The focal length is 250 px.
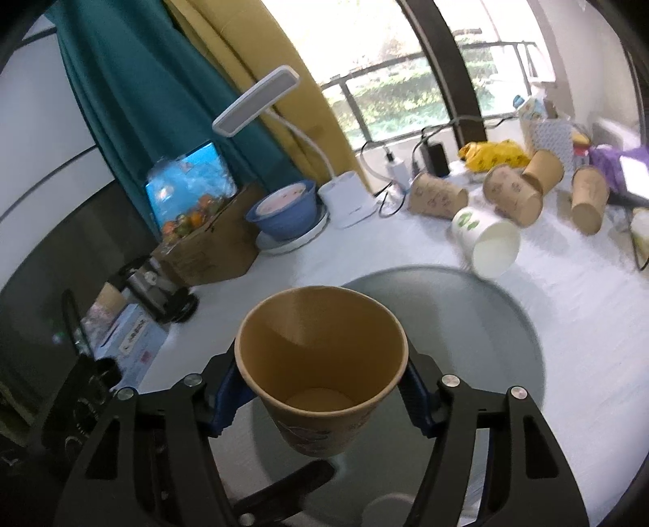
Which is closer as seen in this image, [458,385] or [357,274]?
[458,385]

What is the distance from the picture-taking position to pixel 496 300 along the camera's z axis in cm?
22.0

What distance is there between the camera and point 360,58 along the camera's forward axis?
4.499ft

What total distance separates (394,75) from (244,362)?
2.043 m

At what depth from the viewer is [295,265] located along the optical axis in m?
0.462

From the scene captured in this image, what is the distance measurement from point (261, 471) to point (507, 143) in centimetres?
63.0

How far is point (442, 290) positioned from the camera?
26.8 centimetres

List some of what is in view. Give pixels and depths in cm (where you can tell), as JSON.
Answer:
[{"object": "blue bowl", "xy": [284, 215], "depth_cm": 47.0}, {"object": "white desk lamp", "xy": [345, 195], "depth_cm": 49.8}, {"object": "brown paper cup", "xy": [321, 365], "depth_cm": 14.4}, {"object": "white table", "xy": [588, 324]}, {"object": "white cup", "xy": [487, 239], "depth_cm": 22.1}]

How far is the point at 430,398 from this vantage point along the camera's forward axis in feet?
0.223

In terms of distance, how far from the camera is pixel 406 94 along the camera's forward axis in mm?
1472

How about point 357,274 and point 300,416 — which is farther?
point 357,274

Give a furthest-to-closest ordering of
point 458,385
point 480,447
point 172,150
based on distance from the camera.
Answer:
point 172,150 > point 480,447 > point 458,385

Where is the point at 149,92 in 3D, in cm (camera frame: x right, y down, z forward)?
(-44.7, -45.0, 41.2)

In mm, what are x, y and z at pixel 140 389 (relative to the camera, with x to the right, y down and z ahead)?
(-357, 246, 354)

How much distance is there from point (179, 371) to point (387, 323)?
40.4 cm

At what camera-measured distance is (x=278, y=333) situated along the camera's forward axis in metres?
0.125

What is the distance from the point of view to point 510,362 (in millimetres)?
165

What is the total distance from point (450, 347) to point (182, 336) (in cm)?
47.3
